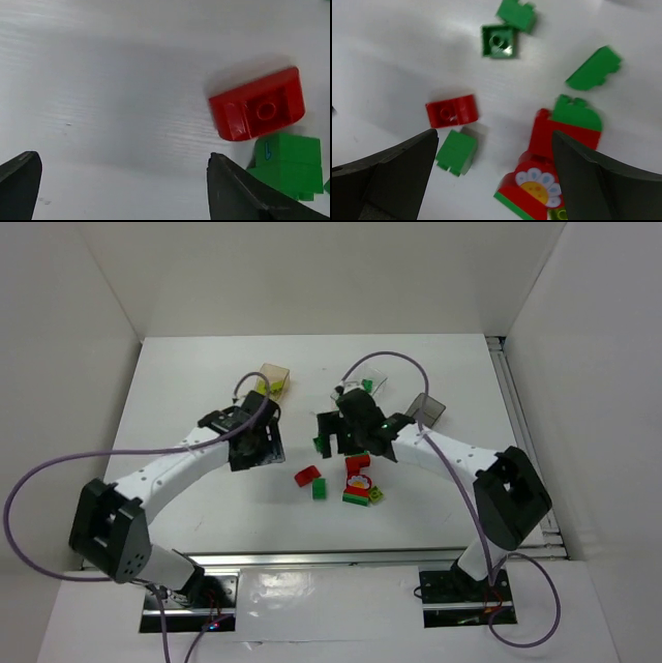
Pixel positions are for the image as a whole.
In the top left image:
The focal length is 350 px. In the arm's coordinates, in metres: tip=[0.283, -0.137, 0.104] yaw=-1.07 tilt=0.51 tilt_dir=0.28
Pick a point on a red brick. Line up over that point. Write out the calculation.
Red brick: at (257, 104)
Spot straight below the gripper: (105, 92)
Error right in the image ≈ 0.099 m
Error up in the image ≈ -0.004 m
Image right, in the arm's axes = (cos(yaw), sin(yaw)) = (cos(-1.07), sin(-1.07)) = (0.480, -0.877)
Image up, in the arm's axes = (-sin(yaw), cos(yaw)) = (0.877, 0.480)
Move = error right · image right + error up · image up = 0.099 · (0.480, -0.877) + (-0.004) · (0.877, 0.480) = (0.044, -0.089) m
Goal = tip + move = (0.283, -0.137) + (0.044, -0.089) = (0.327, -0.226) m
Distance to move = √(0.044² + (-0.089)²) = 0.099 m
Already lined up (within 0.02 m)? 0.099 ≥ 0.02, so no
